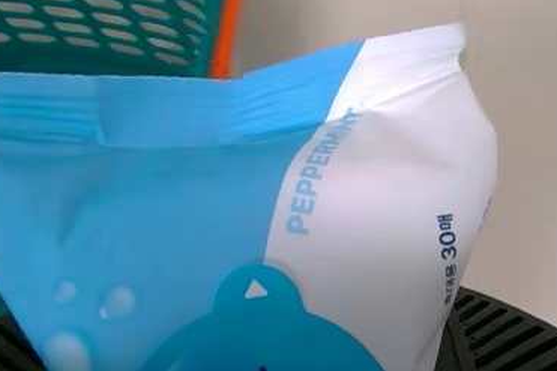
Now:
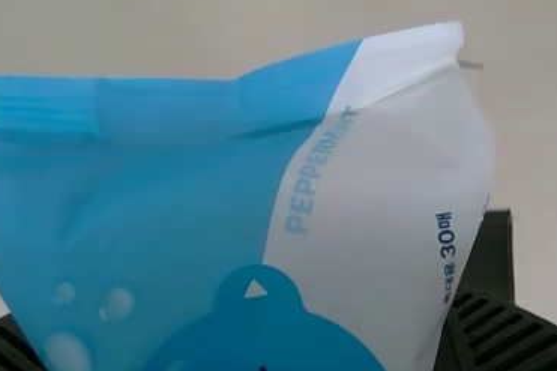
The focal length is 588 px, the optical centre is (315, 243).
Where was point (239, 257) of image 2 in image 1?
moved
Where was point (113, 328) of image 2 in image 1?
moved
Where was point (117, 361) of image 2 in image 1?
moved
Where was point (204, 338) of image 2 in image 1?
moved
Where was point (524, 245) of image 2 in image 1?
out of view
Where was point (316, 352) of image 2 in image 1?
moved
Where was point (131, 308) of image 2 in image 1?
moved
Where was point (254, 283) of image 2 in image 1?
moved
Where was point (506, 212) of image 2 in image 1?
out of view
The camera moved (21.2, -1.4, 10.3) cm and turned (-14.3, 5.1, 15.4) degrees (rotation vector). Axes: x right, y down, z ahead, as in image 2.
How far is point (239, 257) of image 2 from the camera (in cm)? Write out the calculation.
Same point in image 1: it moved, so can't triangulate
Depth by eye ≈ 8.3 cm
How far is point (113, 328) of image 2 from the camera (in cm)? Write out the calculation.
Same point in image 1: it moved, so can't triangulate
Depth by eye ≈ 8.2 cm
